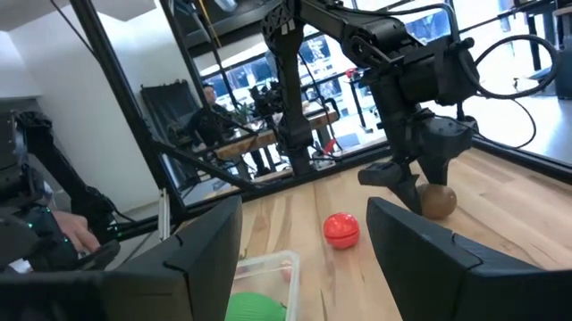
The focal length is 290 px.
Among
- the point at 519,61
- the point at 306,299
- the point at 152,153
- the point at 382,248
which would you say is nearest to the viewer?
the point at 382,248

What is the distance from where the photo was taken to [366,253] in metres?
0.401

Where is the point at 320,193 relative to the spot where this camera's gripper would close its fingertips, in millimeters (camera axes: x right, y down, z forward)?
(66, 54, 536)

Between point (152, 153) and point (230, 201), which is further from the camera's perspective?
point (152, 153)

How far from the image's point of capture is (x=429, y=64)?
0.337 m

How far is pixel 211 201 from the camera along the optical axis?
830 mm

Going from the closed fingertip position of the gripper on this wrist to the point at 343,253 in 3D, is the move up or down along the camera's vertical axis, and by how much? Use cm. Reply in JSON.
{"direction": "down", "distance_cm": 11.5}

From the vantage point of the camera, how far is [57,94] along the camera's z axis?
11.190 feet

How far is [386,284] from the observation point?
0.336 meters

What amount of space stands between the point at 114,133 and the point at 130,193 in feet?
2.543

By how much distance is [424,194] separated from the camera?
425 millimetres

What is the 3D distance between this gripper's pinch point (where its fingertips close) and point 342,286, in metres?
0.290

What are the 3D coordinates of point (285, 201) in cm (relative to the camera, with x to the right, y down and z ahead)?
(-0.1, 9.3, 66.8)

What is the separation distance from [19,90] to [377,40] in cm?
433.6

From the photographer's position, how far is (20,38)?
326.7cm

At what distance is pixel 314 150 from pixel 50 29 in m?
3.968

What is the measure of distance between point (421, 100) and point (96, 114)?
13.009ft

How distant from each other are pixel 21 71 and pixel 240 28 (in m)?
2.580

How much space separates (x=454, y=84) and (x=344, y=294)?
275 mm

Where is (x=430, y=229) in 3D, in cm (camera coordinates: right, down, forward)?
(3.9, 1.8, 7.8)

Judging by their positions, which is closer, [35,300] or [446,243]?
[35,300]

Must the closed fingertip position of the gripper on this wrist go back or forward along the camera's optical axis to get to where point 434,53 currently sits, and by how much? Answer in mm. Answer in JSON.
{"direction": "forward", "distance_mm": 217}

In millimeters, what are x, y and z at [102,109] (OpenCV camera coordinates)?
(-2187, -622, 3434)

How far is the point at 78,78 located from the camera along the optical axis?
3.365m

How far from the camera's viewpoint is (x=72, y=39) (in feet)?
10.741

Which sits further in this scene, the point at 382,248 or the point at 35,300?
the point at 382,248

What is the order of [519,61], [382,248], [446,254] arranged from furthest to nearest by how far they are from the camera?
[519,61] → [382,248] → [446,254]
